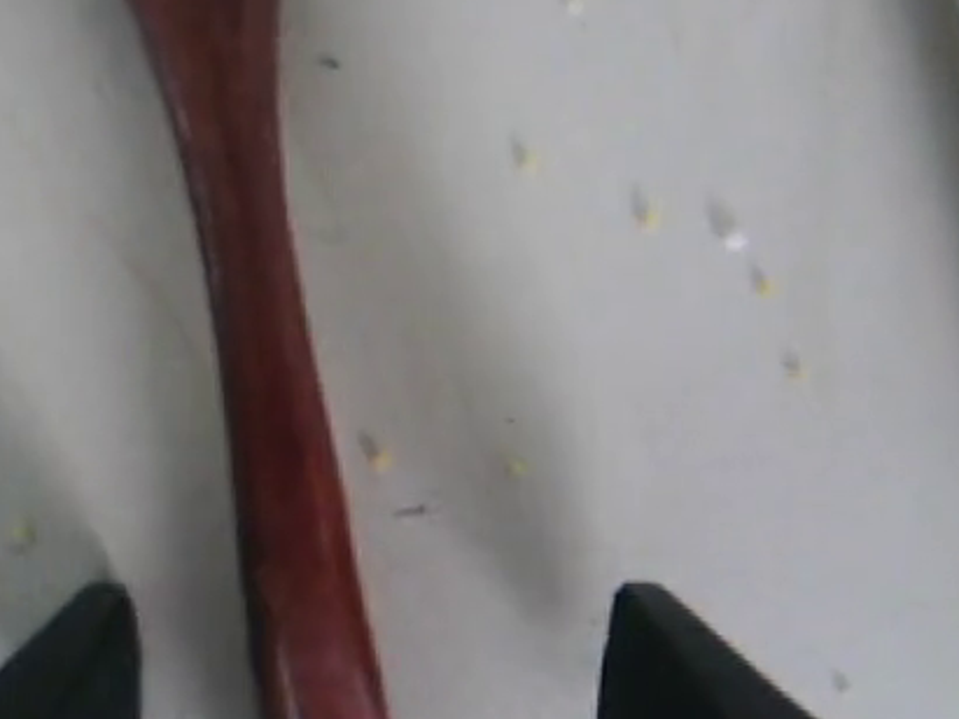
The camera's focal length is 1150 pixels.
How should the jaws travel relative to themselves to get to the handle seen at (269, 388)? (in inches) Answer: left 0.4 / up 1.2 / forward 0.1
